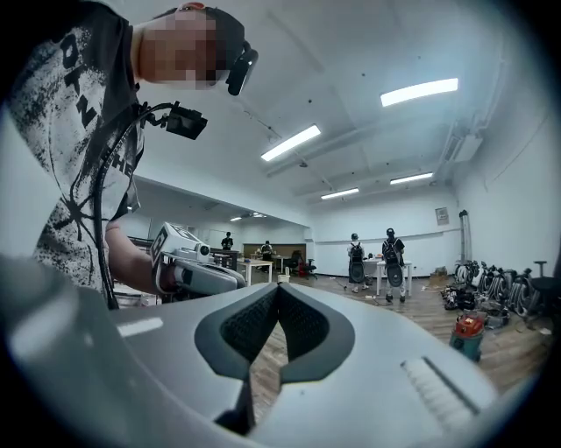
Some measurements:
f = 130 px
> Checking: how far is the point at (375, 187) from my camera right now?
Roughly 393.7cm.
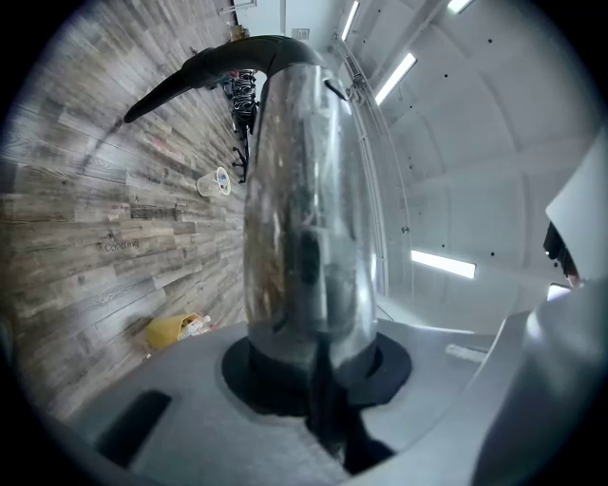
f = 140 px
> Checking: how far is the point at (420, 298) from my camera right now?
Roughly 269.2cm.
